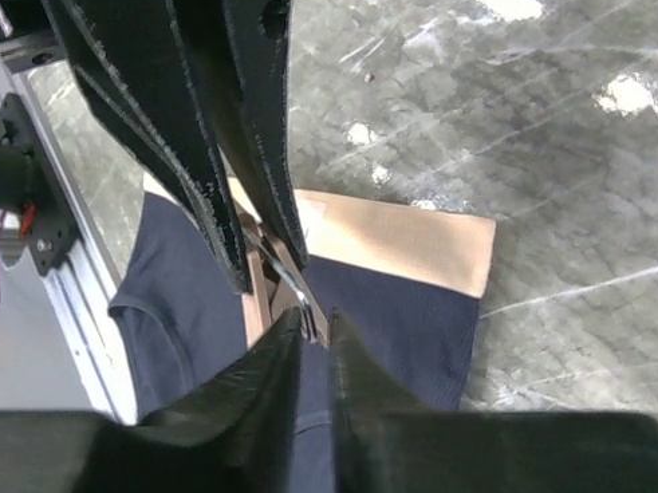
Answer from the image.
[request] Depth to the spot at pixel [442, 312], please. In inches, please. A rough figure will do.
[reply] Roughly 10 in
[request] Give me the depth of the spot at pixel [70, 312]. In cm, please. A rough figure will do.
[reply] Roughly 47 cm
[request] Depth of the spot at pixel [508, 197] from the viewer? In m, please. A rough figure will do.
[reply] Roughly 0.24 m
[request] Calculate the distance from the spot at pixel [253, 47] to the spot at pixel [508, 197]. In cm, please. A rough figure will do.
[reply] Roughly 15 cm
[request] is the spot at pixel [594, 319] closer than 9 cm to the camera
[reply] No
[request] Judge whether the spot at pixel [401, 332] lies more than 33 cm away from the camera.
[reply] No
